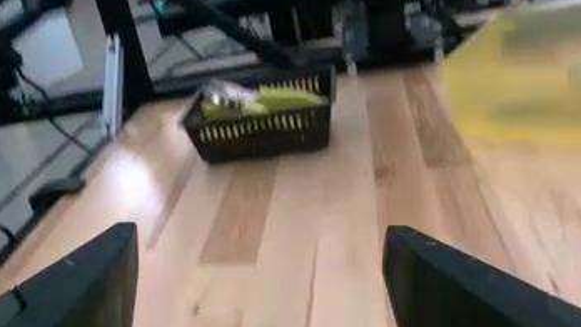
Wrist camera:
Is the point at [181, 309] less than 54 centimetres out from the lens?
yep
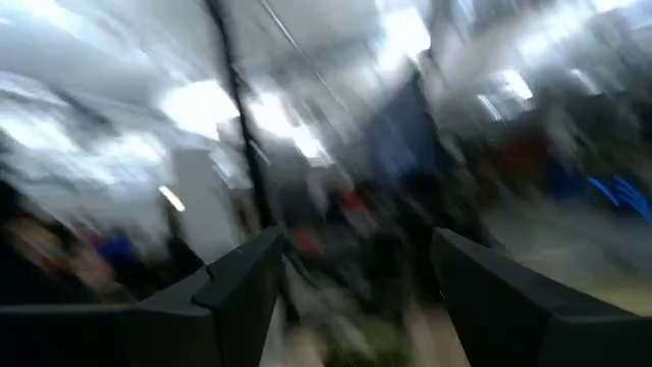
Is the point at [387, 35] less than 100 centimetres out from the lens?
nope
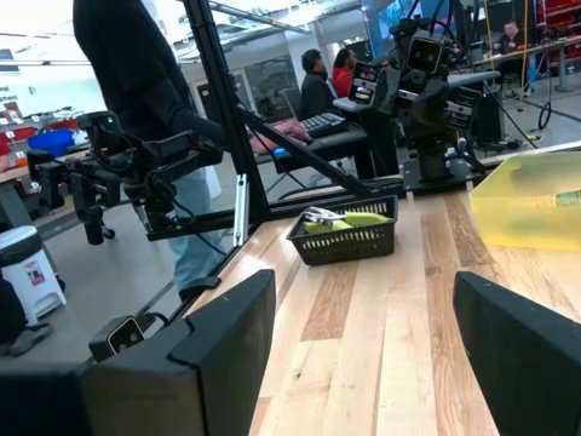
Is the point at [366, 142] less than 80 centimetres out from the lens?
nope
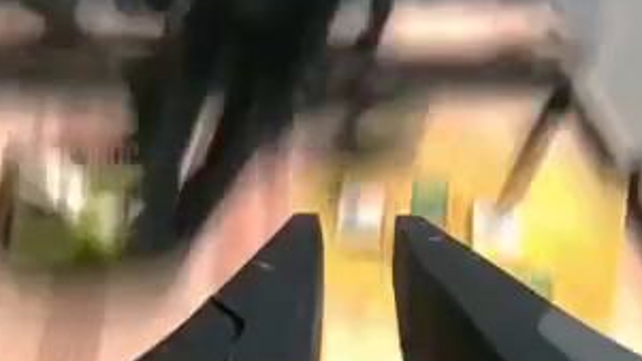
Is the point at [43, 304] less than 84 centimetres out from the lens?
yep
